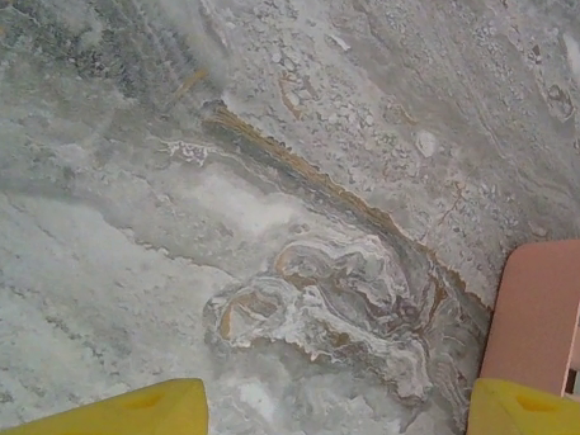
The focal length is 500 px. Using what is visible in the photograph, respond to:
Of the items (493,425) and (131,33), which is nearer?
(493,425)

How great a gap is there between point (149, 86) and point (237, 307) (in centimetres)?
7.3

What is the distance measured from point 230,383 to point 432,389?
0.298 feet

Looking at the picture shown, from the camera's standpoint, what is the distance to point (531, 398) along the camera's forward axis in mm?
76

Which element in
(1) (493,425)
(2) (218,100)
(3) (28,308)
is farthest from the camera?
(2) (218,100)

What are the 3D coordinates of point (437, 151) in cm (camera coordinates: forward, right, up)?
(20.0, 6.0, 2.7)

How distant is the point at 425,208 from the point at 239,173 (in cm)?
8.1

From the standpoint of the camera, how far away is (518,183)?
22.5 centimetres

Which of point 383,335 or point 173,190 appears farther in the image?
point 383,335

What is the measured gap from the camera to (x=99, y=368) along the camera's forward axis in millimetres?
144

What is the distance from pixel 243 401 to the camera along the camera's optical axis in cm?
16.4

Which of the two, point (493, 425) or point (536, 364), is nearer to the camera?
point (493, 425)

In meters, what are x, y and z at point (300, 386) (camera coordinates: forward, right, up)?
(0.174, 0.004, -0.059)

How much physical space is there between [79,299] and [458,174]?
0.15 meters

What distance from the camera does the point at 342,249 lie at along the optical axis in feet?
0.59

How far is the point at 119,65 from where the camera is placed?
0.14 meters

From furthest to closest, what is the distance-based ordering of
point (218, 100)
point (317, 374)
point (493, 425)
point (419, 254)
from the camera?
1. point (419, 254)
2. point (317, 374)
3. point (218, 100)
4. point (493, 425)

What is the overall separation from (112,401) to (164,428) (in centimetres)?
1.2

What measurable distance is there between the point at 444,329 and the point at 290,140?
0.344 feet

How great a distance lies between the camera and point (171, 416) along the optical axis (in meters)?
0.08

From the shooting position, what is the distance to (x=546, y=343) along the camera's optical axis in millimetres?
186

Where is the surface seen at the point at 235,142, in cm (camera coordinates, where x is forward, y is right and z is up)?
(16.0, -1.7, 2.4)

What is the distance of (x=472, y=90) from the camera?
0.685 feet
